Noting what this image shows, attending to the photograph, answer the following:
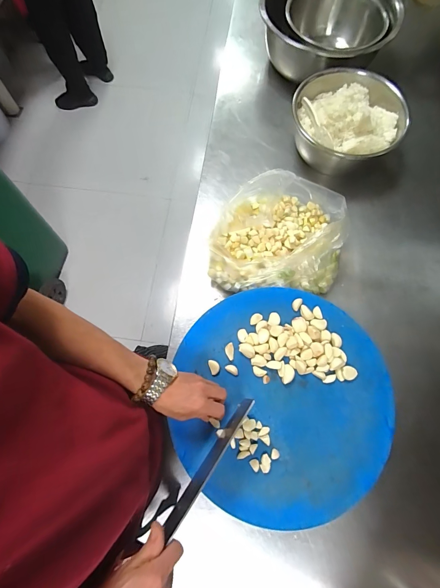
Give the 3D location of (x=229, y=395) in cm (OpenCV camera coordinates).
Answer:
(1.8, 18.6, 54.8)

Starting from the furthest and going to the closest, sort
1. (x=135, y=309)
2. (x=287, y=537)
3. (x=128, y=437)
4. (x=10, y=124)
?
(x=10, y=124), (x=135, y=309), (x=287, y=537), (x=128, y=437)

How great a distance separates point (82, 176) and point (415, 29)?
1.894 meters

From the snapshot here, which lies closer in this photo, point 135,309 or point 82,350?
point 82,350

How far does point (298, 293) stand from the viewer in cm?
60.4

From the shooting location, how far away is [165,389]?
0.463 m

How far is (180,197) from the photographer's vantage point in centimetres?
174.7

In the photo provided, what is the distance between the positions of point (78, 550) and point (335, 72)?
995 mm

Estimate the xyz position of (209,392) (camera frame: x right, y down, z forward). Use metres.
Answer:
(-0.017, 0.159, 0.480)

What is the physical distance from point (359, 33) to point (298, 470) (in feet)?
3.503

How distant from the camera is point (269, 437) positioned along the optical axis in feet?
1.728

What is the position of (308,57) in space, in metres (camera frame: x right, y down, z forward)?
(0.227, -0.606, 0.766)

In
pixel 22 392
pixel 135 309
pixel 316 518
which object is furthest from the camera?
pixel 135 309

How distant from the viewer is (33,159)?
6.432 ft

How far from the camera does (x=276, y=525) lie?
1.586 ft

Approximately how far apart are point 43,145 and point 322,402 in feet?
7.420

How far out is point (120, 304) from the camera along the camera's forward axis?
5.544 ft

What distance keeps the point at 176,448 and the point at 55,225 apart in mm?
1588

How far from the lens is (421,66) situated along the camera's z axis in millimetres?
1048

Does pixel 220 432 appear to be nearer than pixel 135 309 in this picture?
Yes

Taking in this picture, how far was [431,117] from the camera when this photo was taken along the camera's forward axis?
78.1cm

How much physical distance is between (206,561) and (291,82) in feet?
3.745

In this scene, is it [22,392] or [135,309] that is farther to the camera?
[135,309]
